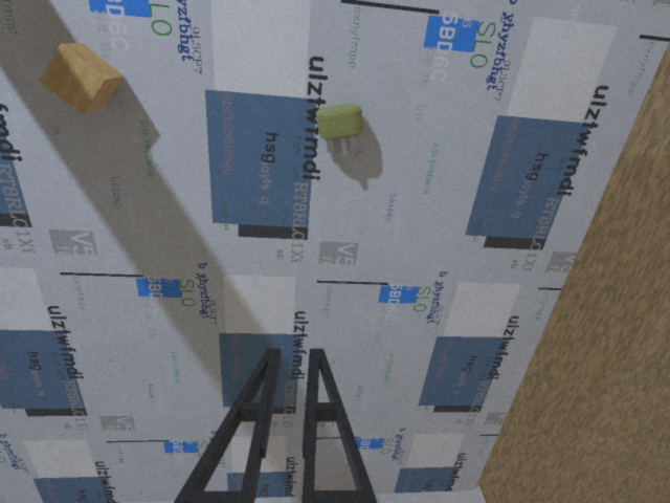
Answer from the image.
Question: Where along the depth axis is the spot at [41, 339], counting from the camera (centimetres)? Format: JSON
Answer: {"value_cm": 44.2}

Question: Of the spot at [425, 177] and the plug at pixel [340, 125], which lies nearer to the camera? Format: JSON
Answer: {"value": "plug at pixel [340, 125]"}

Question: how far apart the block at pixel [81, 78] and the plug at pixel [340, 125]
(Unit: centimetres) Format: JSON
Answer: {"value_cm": 19.8}

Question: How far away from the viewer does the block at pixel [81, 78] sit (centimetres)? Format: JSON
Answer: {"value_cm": 29.3}

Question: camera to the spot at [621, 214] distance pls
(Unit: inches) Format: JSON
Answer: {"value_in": 58.0}

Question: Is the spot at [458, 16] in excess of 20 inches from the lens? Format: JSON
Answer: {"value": false}

